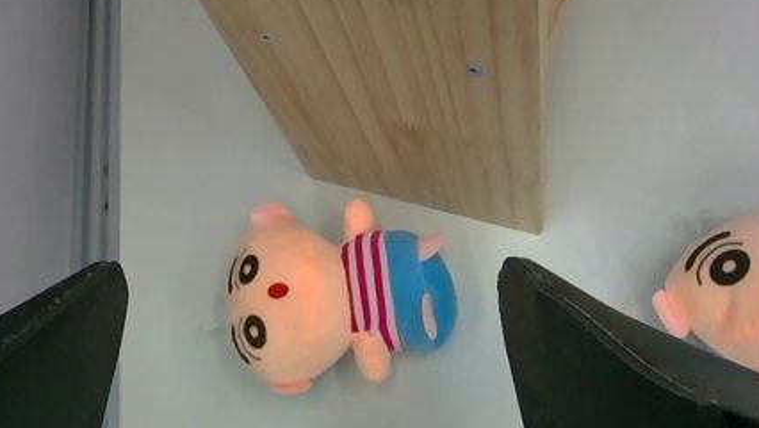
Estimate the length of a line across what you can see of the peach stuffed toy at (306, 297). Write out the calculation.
Physical size ≈ 16.0 cm
Opposite edges: (227, 301), (453, 291)
Size in pixels = √((453 − 227)² + (301 − 291)²) = 226 px
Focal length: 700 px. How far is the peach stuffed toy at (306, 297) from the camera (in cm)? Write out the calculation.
Depth = focal length × physical size / size in pixels = 700 × 16.0 / 226 = 49.6 cm
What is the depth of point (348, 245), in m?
0.510
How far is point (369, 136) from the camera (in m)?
0.499
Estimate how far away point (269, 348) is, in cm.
47.5
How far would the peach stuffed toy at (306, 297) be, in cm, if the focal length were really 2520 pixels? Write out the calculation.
Depth = focal length × physical size / size in pixels = 2520 × 16.0 / 226 = 178.4 cm
